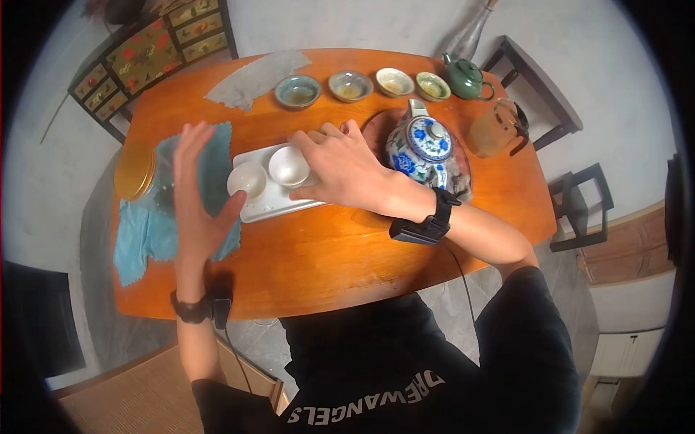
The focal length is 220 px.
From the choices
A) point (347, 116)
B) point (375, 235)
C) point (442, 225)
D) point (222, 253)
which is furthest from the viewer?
point (347, 116)

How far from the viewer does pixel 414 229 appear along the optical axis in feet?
0.90

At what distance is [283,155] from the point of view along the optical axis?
328 mm

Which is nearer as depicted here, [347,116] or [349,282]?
[349,282]

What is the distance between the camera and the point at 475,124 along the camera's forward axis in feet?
1.30

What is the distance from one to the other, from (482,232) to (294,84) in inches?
16.53

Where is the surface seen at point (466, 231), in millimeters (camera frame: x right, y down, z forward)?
(158, 27, 251)

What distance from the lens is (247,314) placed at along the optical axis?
30.9 cm

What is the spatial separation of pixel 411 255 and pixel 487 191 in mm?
270

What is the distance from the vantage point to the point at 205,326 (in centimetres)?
25.5

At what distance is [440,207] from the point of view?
0.24 m

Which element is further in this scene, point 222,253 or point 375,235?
point 375,235

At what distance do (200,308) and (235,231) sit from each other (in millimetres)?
138

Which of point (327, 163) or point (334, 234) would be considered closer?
point (327, 163)

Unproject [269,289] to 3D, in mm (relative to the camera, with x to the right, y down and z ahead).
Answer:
(-115, 126, 324)

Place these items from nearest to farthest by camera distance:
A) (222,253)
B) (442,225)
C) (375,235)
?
(442,225), (222,253), (375,235)

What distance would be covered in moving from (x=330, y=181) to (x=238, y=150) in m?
0.23

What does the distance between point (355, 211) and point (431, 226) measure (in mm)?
153

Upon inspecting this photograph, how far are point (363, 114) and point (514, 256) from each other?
0.38m

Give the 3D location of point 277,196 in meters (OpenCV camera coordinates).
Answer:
(-0.108, -0.023, 0.360)

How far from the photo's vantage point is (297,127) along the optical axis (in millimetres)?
404

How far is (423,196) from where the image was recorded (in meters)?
0.25

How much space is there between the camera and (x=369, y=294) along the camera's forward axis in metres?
0.35
